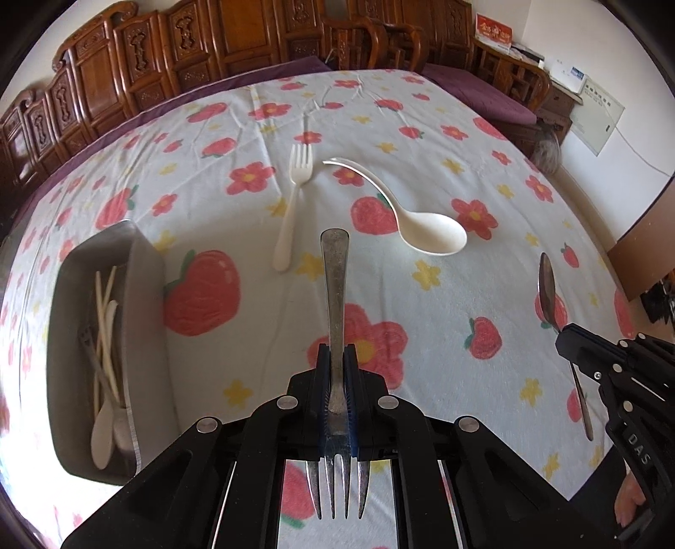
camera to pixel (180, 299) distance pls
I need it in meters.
About 0.191 m.
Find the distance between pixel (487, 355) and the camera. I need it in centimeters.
About 17.3 cm.
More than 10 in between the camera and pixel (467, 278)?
No.
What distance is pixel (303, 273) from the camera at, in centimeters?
About 20.3 cm.
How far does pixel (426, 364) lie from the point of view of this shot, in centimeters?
About 17.2 cm.
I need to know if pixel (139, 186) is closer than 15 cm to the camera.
No.
